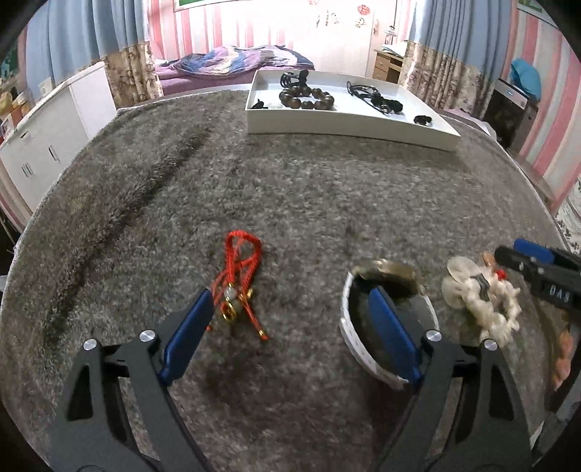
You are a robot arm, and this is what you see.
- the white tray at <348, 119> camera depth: 9.9 inches
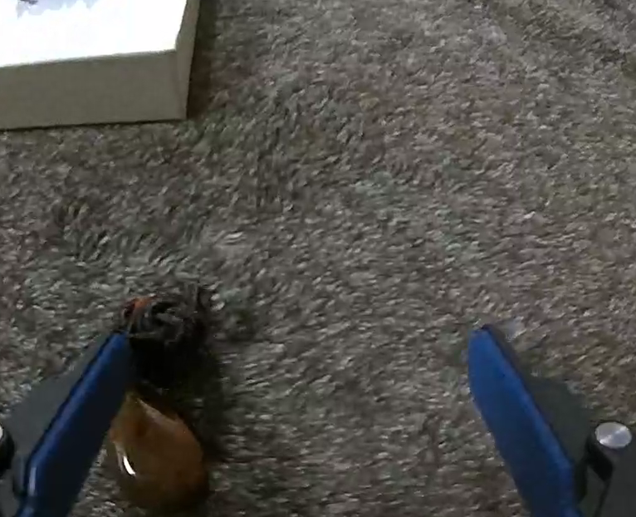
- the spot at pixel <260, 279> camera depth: 6.0 inches
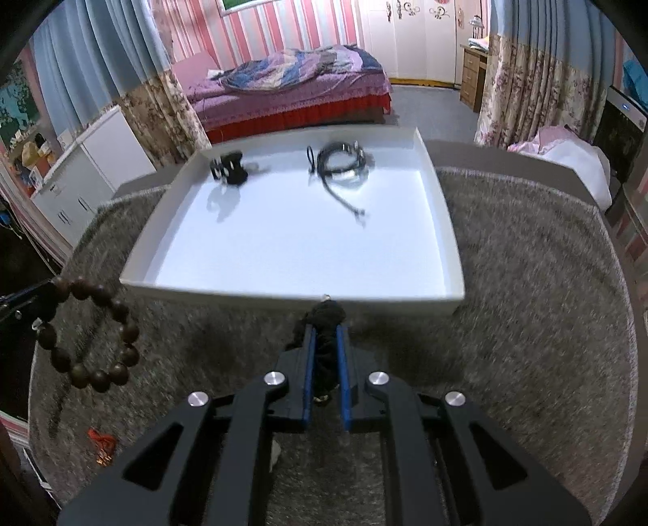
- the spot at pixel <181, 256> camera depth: 10.1 inches
